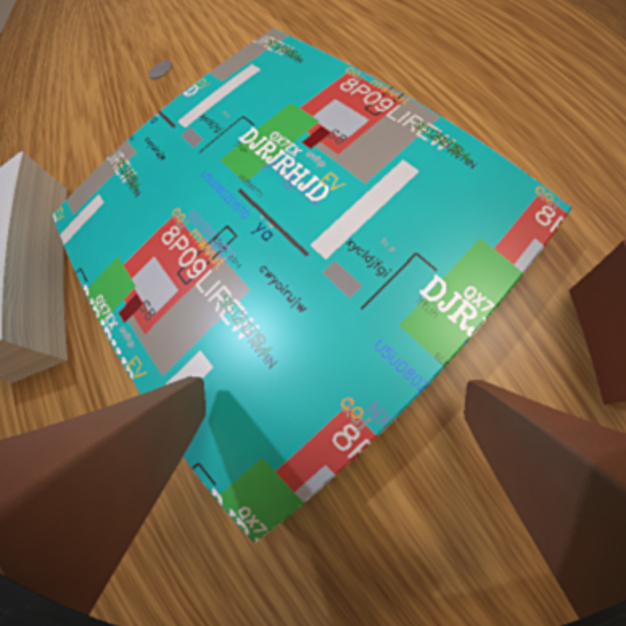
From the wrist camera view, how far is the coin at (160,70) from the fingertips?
0.279m
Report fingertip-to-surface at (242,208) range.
0.086m
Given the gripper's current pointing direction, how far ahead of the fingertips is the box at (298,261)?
0.024m
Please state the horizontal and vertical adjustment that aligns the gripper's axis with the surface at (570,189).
0.120m right / 0.081m up
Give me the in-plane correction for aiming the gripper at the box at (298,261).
0.014m left / 0.045m up
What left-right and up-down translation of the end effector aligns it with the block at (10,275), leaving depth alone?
0.169m left / 0.037m up
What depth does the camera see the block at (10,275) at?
0.151m
